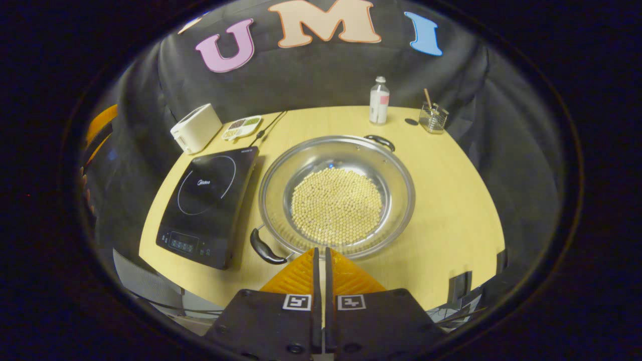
Question: the stick @ <428, 99> vs the black induction cooktop @ <205, 200>, which is further away
A: the black induction cooktop B: the stick
Answer: B

Question: Looking at this photo, is the divided snack dish @ <242, 127> farther from the camera than the wide steel pot @ <278, 172>?
A: Yes B: No
Answer: A

Question: How far does the wooden table @ <451, 200> lie from the point of view of this shot?
A: 0.447 meters B: 0.298 meters
Answer: B

Question: Who's farther from the camera here, the point at <234, 249> or the small bottle @ <378, 100>?
A: the point at <234, 249> B: the small bottle @ <378, 100>
Answer: B

Question: What's the camera's distance to the white toaster @ <195, 128>?
A: 0.697 meters B: 0.309 meters C: 0.464 meters
Answer: C

Question: In this image, is the point at <418, 150> over 0.2 meters away from the camera?
A: No B: Yes
Answer: B

Question: How far does the camera sit from the point at <334, 217>?
A: 0.312 meters B: 0.175 meters C: 0.555 meters D: 0.988 meters
Answer: A

